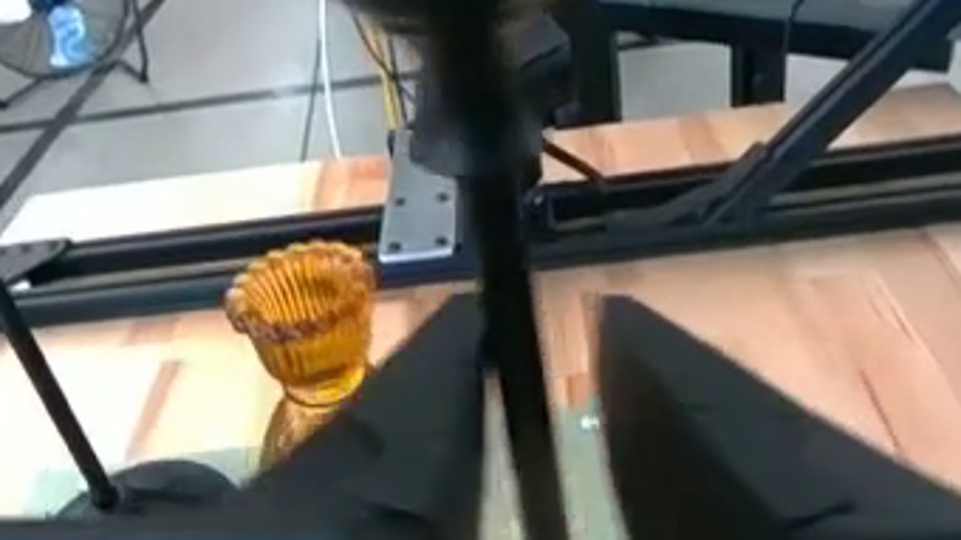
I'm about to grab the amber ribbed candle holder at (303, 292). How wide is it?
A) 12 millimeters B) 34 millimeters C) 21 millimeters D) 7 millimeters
B
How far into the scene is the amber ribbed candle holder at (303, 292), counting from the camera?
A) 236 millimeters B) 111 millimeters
A
